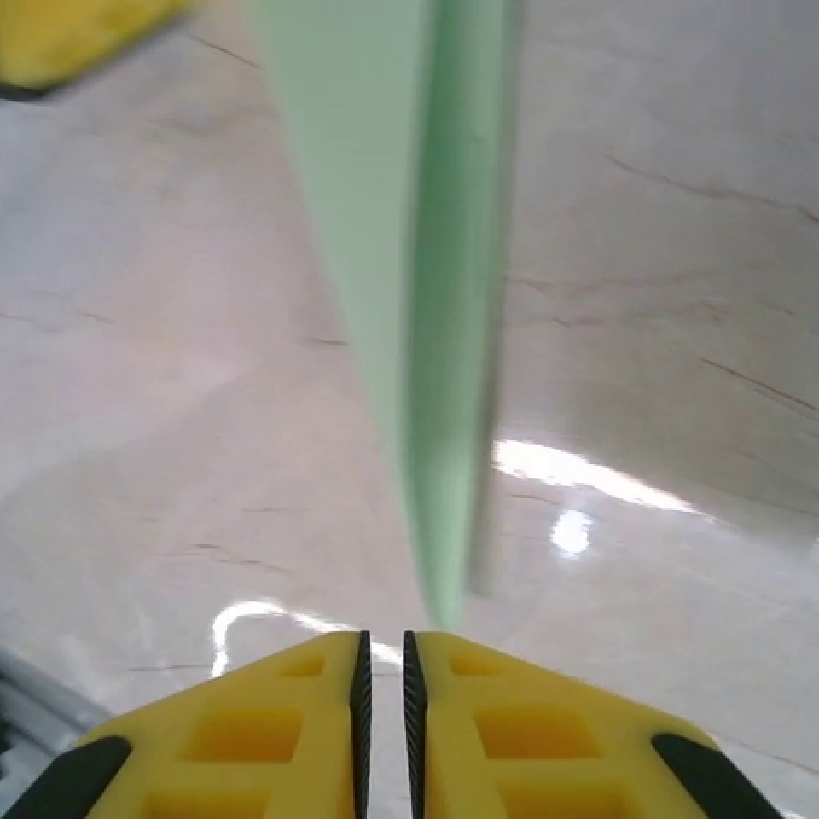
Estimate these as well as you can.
Work out how the tool tip must move in its own frame to touch the green paper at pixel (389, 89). (in millimetres) Right 1 millimeter, then up 72 millimeters, then forward 62 millimeters
